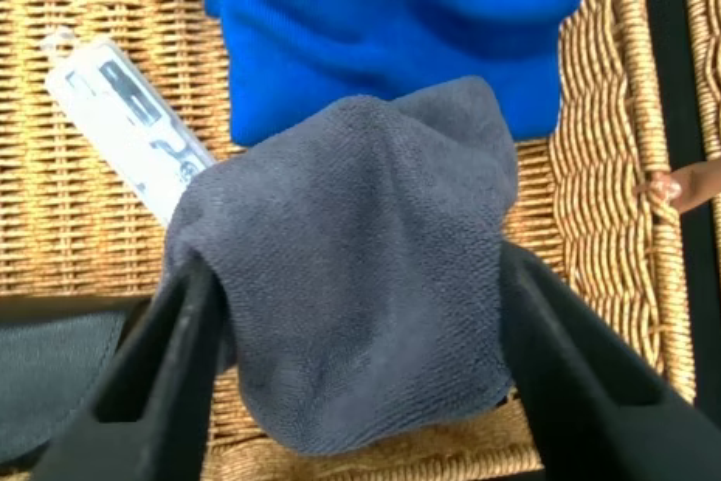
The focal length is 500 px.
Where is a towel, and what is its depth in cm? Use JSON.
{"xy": [320, 51], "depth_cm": 20.4}
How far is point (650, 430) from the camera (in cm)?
7.1
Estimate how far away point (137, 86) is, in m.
0.22
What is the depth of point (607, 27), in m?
0.21
